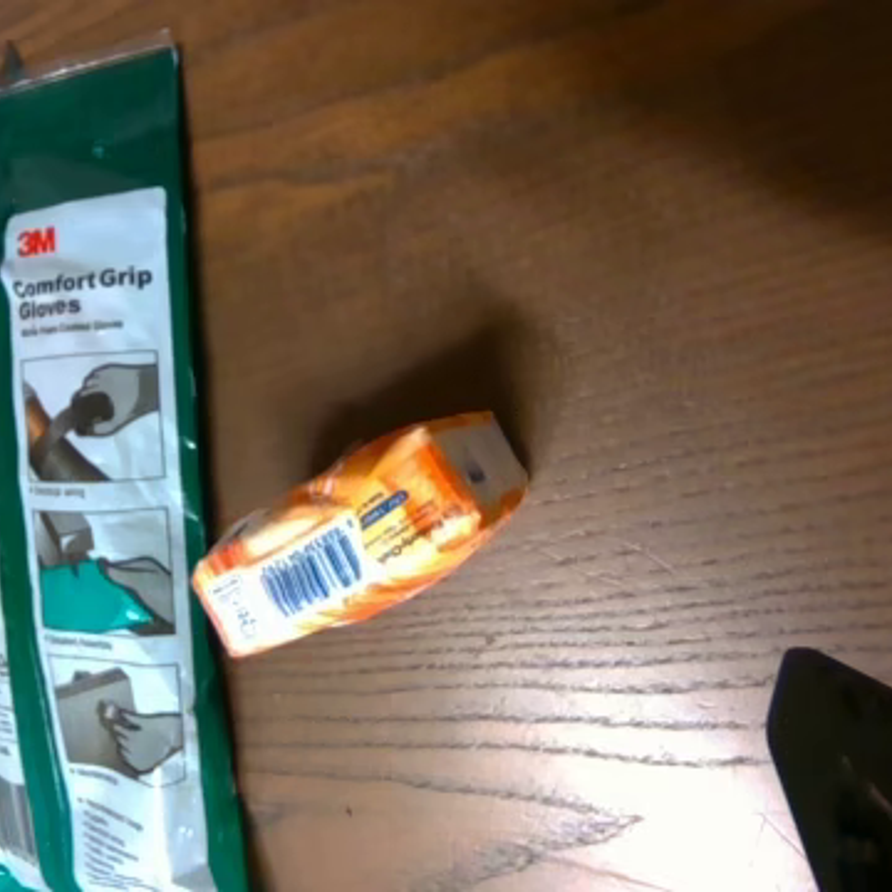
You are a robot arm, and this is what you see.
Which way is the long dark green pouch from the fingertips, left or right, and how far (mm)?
left: 100 millimetres
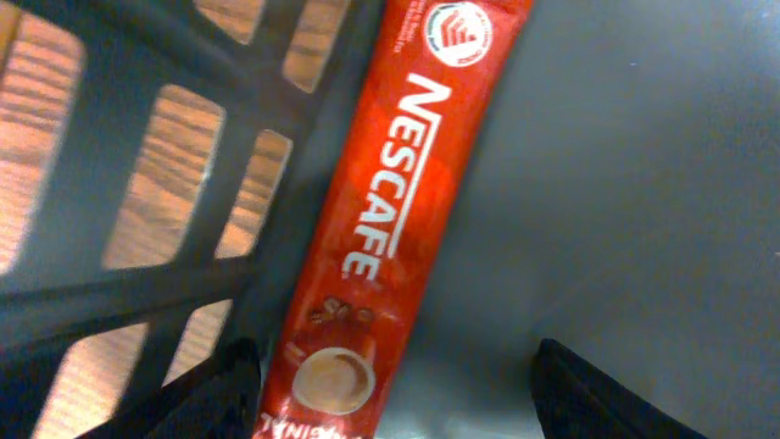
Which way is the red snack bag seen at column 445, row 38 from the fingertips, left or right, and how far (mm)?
right: 12 millimetres
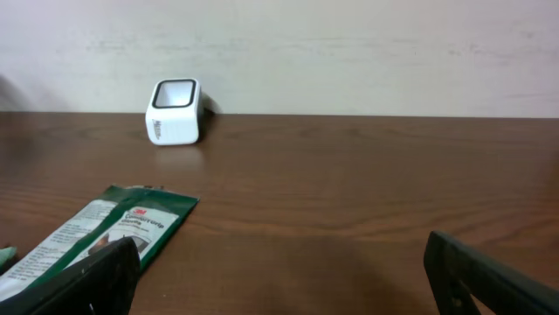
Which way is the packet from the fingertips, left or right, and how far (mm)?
left: 158 millimetres
